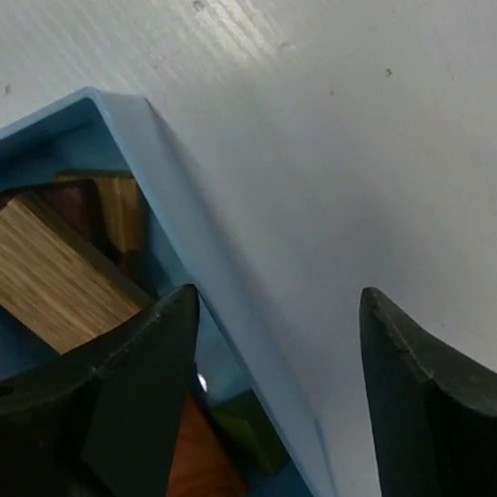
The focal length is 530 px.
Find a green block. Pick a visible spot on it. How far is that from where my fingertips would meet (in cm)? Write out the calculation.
Where the fingertips would meet: at (276, 299), depth ≈ 14.9 cm
Green block: at (241, 419), depth ≈ 21.8 cm
Ahead = object depth − fingertip depth = 21.8 − 14.9 = 6.9 cm
Right of the fingertips ≈ -1.7 cm
Down from the fingertips ≈ 5.9 cm
Straight-line distance = √(ahead² + right² + down²) = √(6.9² + (-1.7)² + 5.9²) = 9.2 cm
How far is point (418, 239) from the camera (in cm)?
22.1
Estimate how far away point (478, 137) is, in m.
0.212
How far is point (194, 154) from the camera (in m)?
0.205
